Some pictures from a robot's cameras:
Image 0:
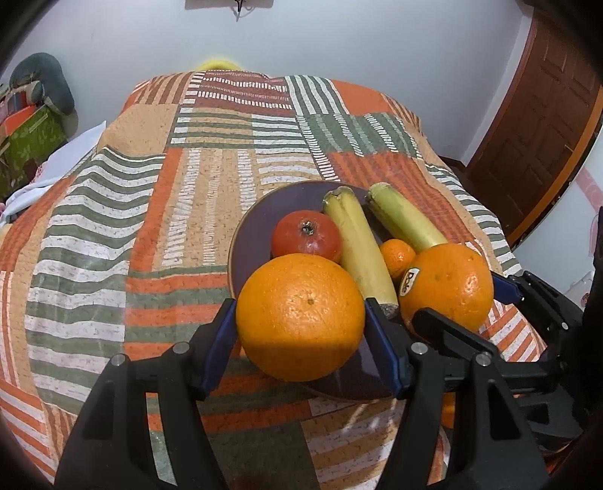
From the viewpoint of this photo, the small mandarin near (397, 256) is 16.7 cm away.
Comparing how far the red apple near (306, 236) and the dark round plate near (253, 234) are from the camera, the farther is the dark round plate.
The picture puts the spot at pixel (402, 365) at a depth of 6.6 cm.
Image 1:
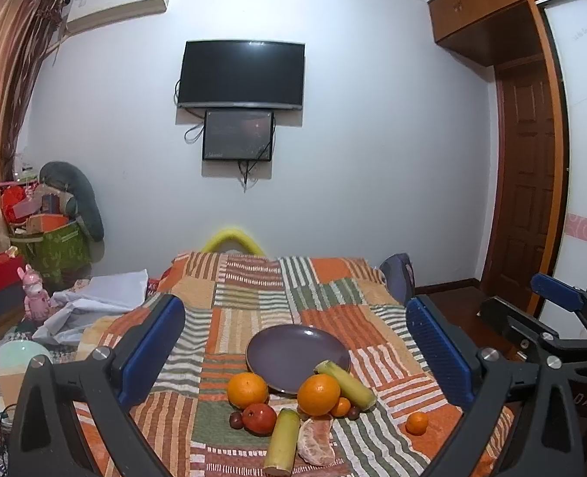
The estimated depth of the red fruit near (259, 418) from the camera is 30.1 cm.
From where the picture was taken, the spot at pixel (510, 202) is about 161.5 cm away.
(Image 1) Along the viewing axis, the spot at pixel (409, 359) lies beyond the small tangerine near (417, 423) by 17.8 cm.
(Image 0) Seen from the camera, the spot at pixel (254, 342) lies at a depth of 9.2 cm.
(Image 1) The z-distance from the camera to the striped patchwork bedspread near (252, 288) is 75.6 cm.
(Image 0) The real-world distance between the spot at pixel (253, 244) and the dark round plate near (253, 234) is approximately 0.9 cm.
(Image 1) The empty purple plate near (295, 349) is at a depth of 50.1 cm.
